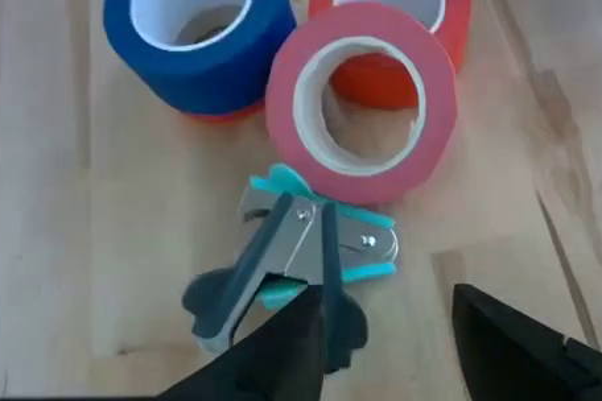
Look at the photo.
Prompt: After the red roll at [370, 81] and the blue roll at [206, 74] trade places, the red roll at [370, 81] ends up on which side of where it started in the image, right or left?
Response: Left

Prompt: If the robot shifts sideways to the camera's left, does it go toward or away from the blue roll at [206, 74]?
Response: Toward

